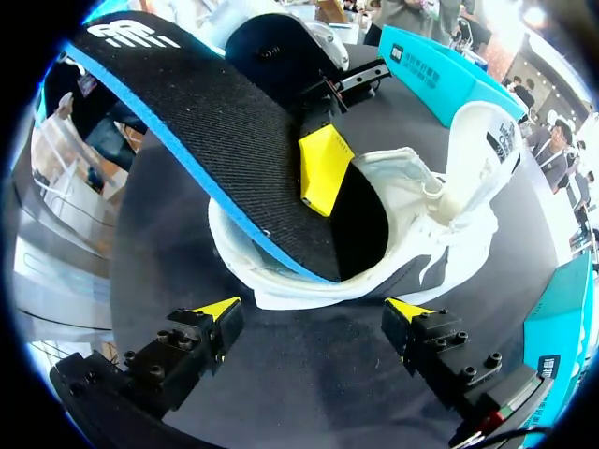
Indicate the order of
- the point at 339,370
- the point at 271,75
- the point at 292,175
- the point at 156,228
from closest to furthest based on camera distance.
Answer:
the point at 292,175, the point at 271,75, the point at 339,370, the point at 156,228

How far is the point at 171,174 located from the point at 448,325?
1.158ft

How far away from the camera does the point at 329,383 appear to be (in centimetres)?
15.1

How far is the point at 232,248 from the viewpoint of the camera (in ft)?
0.298

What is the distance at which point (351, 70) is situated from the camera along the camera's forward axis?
0.103 m

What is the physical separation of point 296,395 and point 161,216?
274 millimetres

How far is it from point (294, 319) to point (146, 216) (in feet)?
0.827

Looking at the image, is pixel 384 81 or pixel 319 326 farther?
pixel 384 81

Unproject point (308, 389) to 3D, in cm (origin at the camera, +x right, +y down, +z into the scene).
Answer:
(-0.5, 15.8, 14.8)

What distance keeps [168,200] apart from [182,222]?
52 mm

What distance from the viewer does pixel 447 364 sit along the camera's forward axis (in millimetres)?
44

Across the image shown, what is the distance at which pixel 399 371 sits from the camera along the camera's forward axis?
15.4 cm

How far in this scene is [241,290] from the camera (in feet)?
0.605

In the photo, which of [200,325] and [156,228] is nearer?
[200,325]

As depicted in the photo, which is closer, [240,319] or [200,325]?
[200,325]

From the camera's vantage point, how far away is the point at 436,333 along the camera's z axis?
62mm

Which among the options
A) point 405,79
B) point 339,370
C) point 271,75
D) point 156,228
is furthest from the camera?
point 405,79

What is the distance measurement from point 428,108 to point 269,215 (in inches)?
18.18

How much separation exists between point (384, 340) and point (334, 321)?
5.7 cm

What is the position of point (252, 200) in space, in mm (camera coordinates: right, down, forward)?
(-20, -10, 61)

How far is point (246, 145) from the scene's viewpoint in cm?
6.3

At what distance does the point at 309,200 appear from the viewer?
0.084 metres

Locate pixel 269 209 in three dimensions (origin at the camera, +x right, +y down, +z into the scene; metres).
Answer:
(-0.015, -0.007, 0.067)
